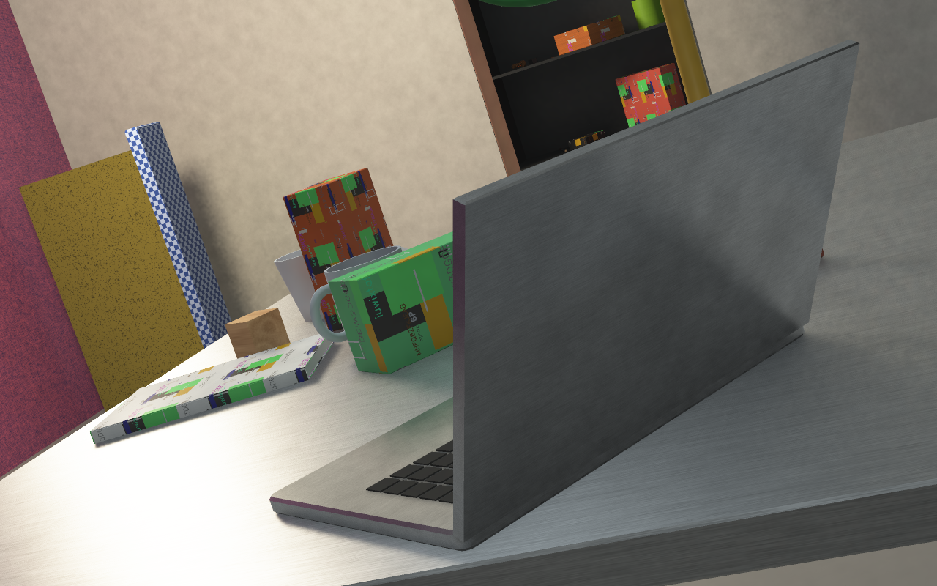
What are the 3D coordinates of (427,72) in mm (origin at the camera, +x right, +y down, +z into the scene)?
(-163, -883, 4694)

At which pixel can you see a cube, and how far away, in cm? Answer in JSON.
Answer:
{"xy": [257, 332], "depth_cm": 134.0}

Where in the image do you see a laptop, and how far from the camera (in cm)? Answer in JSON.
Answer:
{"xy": [606, 305], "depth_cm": 61.2}

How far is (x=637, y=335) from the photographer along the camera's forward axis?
645 mm

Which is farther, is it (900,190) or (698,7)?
(698,7)

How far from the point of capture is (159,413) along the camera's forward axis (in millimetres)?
1164

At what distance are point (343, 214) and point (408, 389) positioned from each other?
0.398 metres

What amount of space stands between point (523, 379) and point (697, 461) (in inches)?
4.63

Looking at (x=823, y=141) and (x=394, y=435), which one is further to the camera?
(x=394, y=435)

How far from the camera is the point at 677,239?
0.636 m

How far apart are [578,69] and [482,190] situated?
308.5cm

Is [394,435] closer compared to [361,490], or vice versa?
[361,490]

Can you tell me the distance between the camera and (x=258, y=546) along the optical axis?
72.1 centimetres

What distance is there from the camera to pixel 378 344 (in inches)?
41.67

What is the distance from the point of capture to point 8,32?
4956 millimetres

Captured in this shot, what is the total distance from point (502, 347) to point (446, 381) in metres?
0.415

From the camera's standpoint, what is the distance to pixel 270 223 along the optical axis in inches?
196.90

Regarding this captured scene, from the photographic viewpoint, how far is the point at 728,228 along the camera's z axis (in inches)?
26.32

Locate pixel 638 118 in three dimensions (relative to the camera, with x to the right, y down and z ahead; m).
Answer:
(0.489, -0.501, 3.368)
